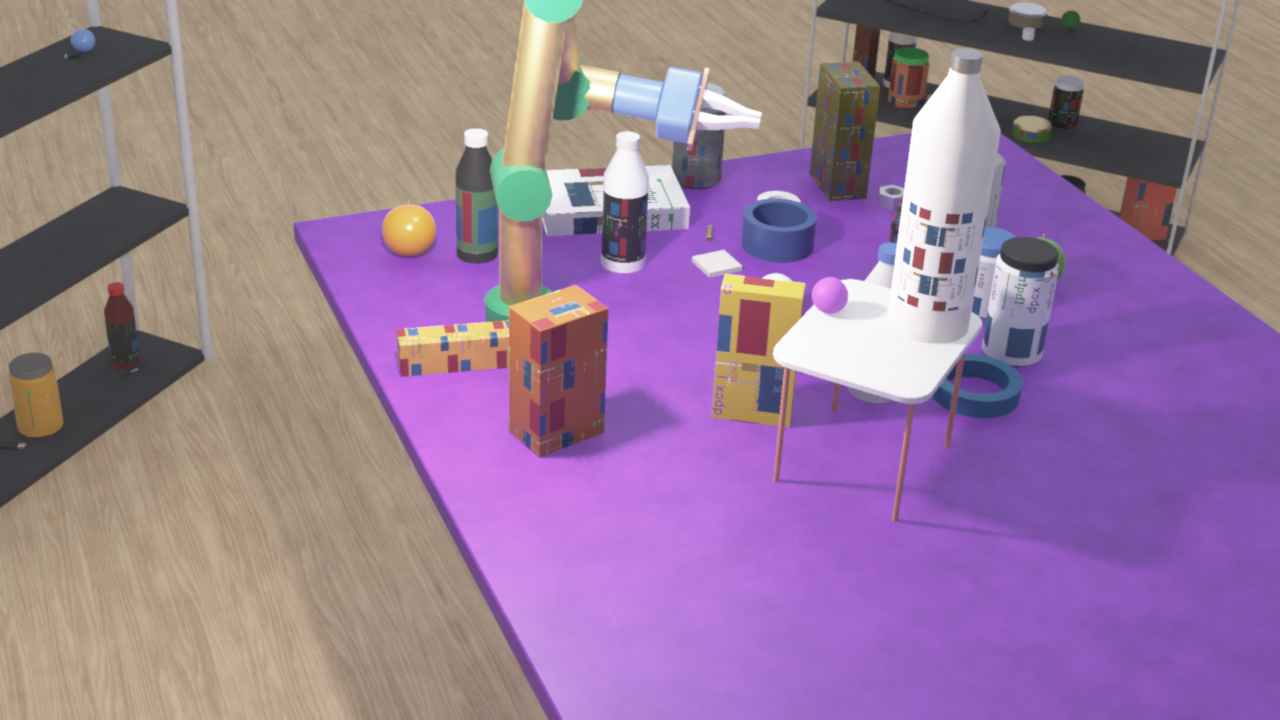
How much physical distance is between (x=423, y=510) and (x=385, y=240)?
0.837 meters

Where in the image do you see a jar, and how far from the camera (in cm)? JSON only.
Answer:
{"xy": [1021, 301], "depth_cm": 209.4}

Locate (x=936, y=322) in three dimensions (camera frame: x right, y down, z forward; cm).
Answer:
(31.5, -4.0, 184.6)

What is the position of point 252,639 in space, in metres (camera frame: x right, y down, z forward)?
(-0.608, 0.438, 2.727)

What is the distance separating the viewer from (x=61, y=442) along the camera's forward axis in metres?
3.137

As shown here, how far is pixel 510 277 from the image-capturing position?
213.7 centimetres

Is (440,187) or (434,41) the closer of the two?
(440,187)

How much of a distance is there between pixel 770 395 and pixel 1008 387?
0.969 feet

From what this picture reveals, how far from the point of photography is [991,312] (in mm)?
2133

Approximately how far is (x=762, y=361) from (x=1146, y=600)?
0.492 m

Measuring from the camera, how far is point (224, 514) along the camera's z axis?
2.998 m

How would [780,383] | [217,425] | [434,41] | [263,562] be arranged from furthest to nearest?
[434,41]
[217,425]
[263,562]
[780,383]

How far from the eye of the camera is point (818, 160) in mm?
2552

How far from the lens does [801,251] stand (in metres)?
2.358

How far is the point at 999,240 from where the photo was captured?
2.209 meters

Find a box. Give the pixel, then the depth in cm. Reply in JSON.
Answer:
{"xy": [751, 348], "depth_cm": 196.6}

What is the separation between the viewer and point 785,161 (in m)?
2.635

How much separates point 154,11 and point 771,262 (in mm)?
3221

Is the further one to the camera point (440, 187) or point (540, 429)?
point (440, 187)
